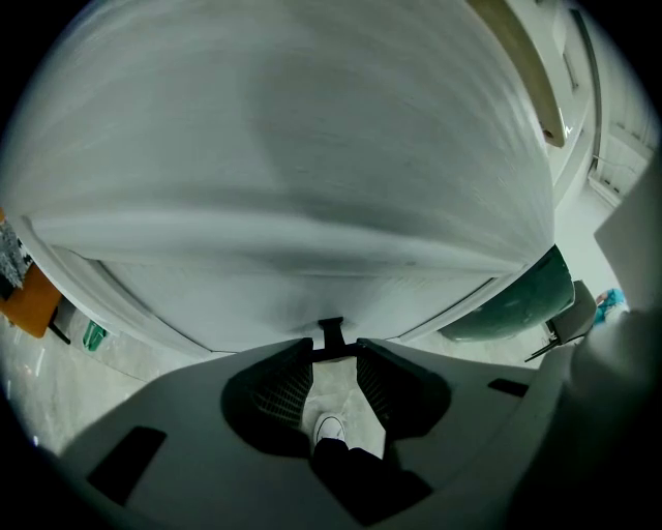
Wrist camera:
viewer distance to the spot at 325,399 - 0.418 metres.
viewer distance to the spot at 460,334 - 0.671 metres.
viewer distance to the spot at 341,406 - 0.413 metres.
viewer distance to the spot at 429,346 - 0.693 metres.
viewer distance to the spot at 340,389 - 0.449 metres.
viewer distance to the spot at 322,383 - 0.449 metres.
